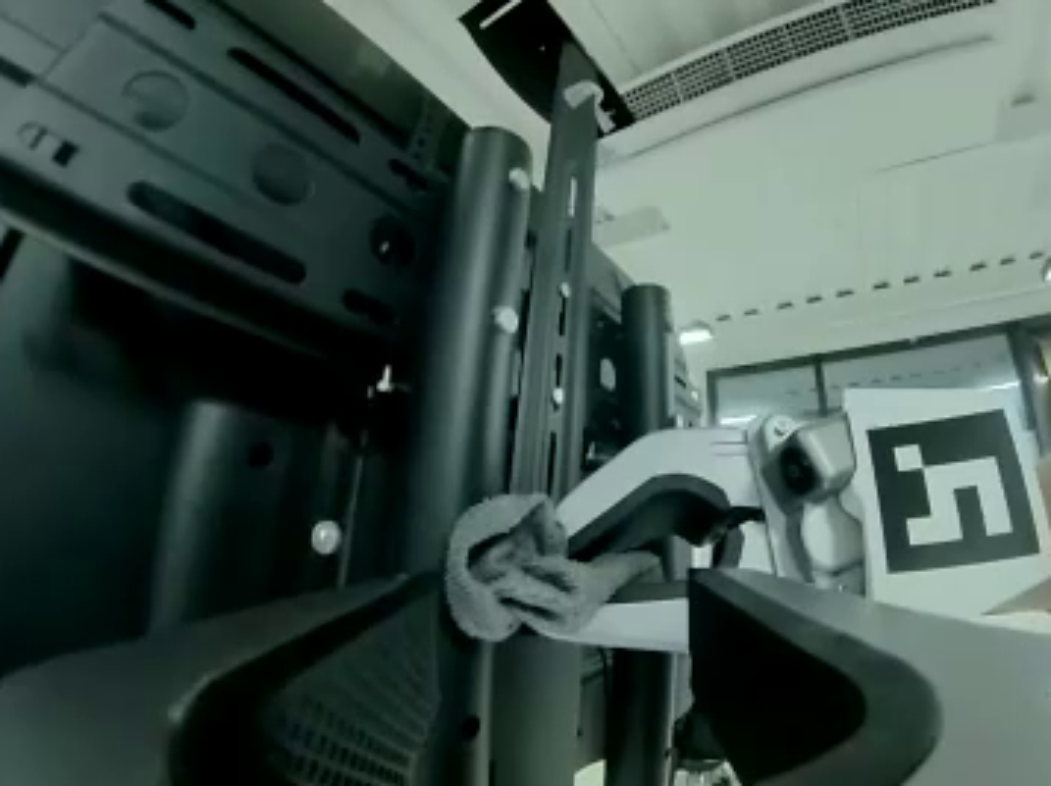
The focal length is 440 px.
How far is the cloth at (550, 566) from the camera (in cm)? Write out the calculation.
Real size ≈ 4.9 cm
Edge pixels: (550, 501), (550, 637)
Size in pixels = 637 - 501 = 136 px
Depth = focal length × real size / size in pixels = 440 × 4.9 / 136 = 15.9 cm
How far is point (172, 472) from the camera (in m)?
0.174
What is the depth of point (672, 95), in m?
1.376
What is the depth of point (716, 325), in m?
3.729
